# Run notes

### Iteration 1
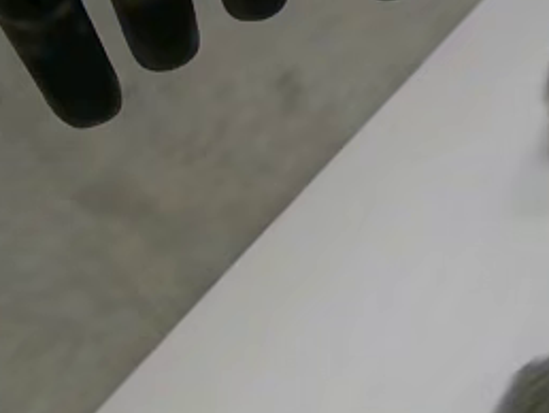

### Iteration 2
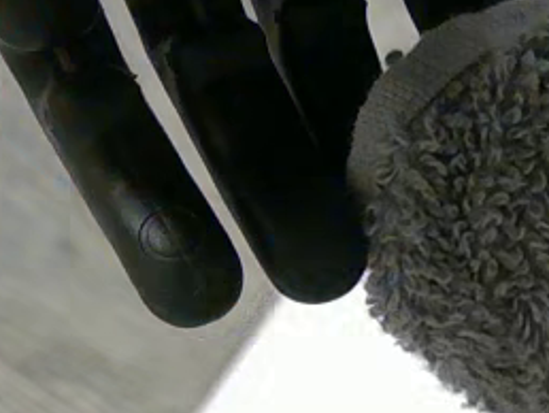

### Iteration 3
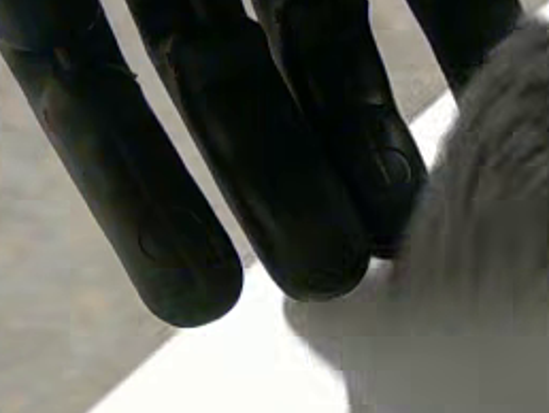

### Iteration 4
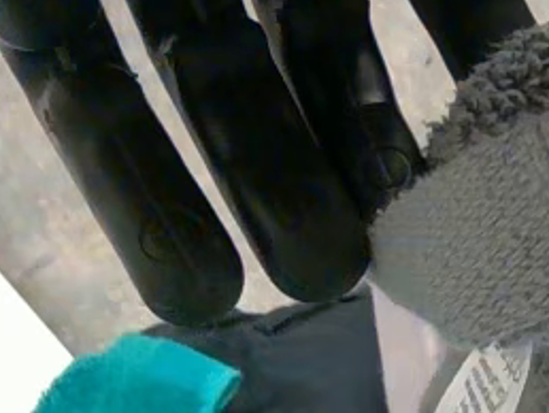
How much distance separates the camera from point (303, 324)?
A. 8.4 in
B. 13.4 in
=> B
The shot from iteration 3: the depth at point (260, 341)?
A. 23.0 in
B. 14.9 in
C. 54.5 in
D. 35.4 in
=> A
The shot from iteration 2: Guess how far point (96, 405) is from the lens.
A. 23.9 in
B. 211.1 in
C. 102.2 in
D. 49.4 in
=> A
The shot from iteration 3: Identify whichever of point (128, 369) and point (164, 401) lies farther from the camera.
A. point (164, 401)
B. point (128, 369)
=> B
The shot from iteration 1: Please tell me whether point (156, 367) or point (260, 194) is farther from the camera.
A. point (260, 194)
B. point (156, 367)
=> A
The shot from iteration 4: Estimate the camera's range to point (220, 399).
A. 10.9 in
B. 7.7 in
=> A
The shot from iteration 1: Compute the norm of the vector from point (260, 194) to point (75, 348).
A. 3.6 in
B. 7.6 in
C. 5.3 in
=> B
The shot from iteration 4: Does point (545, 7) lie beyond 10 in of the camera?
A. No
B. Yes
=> B
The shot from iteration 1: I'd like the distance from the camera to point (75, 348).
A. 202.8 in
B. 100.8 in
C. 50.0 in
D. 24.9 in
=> D
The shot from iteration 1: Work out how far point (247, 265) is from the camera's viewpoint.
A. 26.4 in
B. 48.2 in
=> A
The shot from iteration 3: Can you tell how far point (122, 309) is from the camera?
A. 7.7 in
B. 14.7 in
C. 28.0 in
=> C
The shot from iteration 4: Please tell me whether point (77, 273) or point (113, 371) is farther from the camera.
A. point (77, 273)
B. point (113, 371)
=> A
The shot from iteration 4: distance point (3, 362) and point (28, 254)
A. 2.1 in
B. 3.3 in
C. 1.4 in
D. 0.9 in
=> B
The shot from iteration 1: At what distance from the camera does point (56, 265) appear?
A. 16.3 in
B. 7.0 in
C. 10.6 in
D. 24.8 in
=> D
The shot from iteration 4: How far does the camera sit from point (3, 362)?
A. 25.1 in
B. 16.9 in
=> A
